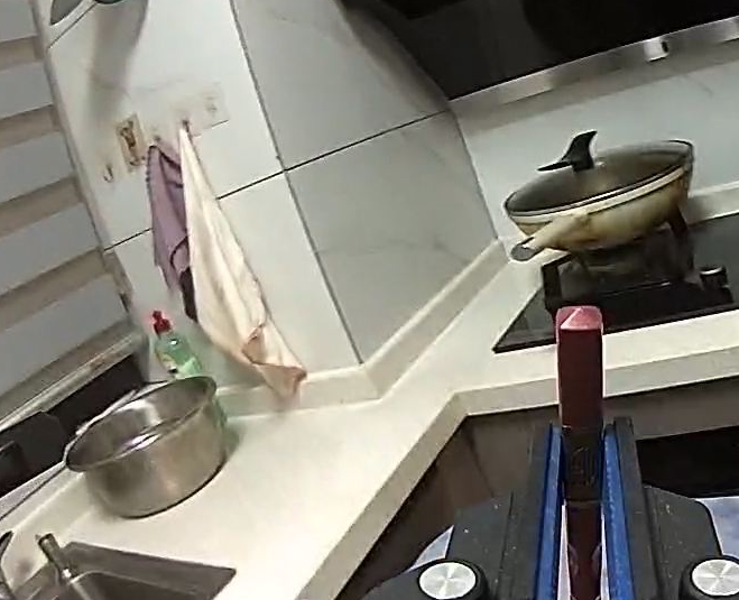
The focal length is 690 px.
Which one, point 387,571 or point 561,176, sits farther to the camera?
point 561,176

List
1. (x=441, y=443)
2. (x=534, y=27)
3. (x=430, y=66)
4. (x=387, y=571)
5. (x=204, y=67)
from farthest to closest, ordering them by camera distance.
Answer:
(x=430, y=66) → (x=534, y=27) → (x=204, y=67) → (x=441, y=443) → (x=387, y=571)

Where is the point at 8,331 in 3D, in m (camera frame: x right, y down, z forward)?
(-0.624, 0.056, 1.066)

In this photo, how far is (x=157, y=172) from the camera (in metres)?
1.078

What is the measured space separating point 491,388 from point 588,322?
2.741ft

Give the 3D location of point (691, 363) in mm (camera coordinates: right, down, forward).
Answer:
(381, 80, 767)

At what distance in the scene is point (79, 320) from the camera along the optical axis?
118.8 cm

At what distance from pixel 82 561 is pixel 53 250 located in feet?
1.747

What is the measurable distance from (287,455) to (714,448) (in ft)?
1.925

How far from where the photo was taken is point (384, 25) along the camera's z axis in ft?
4.080

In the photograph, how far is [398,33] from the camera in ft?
4.055

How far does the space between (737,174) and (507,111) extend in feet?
1.587

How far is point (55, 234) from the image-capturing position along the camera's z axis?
1172mm

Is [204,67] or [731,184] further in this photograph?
[731,184]

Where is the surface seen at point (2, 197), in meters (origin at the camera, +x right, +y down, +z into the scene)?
(-0.657, -0.161, 1.088)

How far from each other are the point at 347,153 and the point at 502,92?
15.77 inches

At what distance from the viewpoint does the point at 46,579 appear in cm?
90.7

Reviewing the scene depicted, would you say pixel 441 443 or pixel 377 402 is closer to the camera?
pixel 441 443

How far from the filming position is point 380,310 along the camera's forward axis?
1.105 metres

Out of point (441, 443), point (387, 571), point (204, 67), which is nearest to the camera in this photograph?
point (387, 571)

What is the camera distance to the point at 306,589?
25.77 inches

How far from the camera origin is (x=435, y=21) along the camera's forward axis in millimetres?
1194

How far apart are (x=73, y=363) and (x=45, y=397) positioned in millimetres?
86
